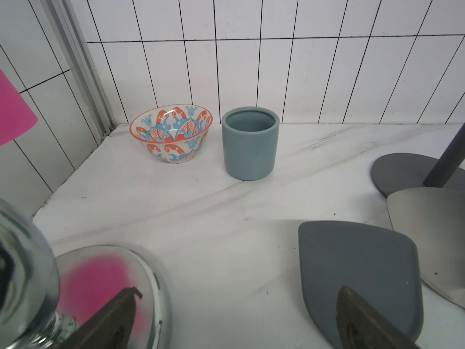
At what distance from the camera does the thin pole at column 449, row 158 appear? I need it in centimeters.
Looks like 24 centimeters.

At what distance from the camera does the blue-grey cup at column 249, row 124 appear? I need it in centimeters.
Looks like 29 centimeters.

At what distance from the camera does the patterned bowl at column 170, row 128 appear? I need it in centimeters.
Looks like 35 centimeters.

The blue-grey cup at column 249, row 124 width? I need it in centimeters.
Something like 7 centimeters.

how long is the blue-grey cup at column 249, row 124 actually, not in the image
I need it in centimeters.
Around 10 centimeters, longest side.

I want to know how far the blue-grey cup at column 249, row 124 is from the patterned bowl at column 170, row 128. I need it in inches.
Straight line: 5 inches.

